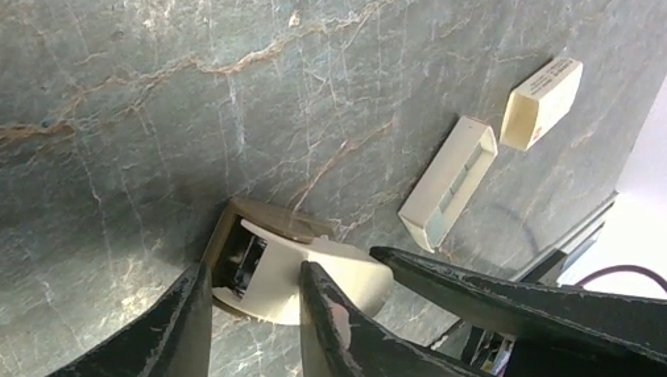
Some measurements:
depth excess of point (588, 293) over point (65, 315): 5.1 centimeters
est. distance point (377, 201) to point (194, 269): 11.7 centimeters
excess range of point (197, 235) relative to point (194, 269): 2.4 centimeters
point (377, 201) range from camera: 23.7 centimeters
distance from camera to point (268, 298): 15.4 centimeters
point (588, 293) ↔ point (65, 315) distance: 14.9 centimeters
